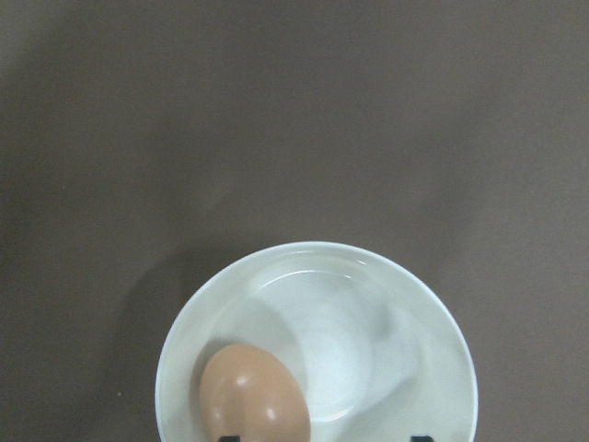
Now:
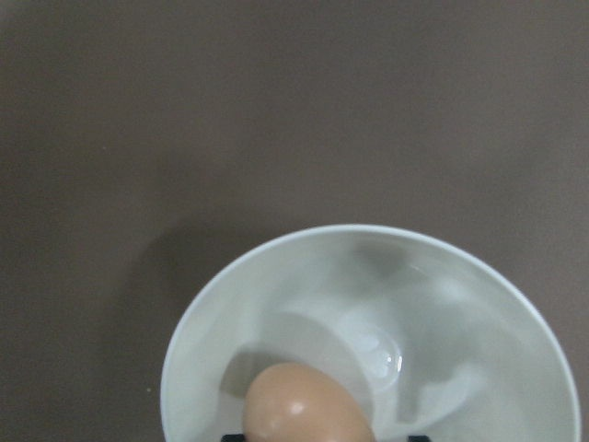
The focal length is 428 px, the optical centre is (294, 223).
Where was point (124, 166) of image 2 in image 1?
[83, 200]
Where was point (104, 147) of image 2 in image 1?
[64, 185]
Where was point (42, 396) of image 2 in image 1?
[27, 407]
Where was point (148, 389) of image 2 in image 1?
[119, 393]
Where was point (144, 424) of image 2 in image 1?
[119, 423]
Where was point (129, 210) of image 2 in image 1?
[90, 238]
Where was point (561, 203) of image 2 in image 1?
[457, 203]
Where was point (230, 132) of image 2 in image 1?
[172, 163]
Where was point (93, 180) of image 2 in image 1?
[56, 214]
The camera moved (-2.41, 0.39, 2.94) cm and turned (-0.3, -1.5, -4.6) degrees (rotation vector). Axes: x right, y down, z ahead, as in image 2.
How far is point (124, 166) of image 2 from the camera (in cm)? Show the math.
Match in image 1: (83, 200)
Lens distortion: small
With the camera's turn undone = (83, 200) rotated by (0.3, 1.5, 4.6) degrees = (99, 182)
Parallax in x = 99 - 124 = -25 px
Pixels from centre = 99 - 294 = -195 px
Depth = (focal length * move right - pixels from centre * move ahead) / parallax = (428 * (-2.41) - (-195) * 2.94) / (-25) = (-1031.48 - (-573.3)) / (-25) = -458.18 / (-25) = 18.3 cm
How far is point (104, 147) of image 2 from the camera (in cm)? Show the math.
Match in image 1: (64, 185)
Lens distortion: small
With the camera's turn undone = (64, 185) rotated by (0.3, 1.5, 4.6) degrees = (82, 166)
Parallax in x = 82 - 104 = -22 px
Pixels from centre = 82 - 294 = -212 px
Depth = (focal length * move right - pixels from centre * move ahead) / parallax = (428 * (-2.41) - (-212) * 2.94) / (-22) = (-1031.48 - (-623.28)) / (-22) = -408.2 / (-22) = 18.6 cm
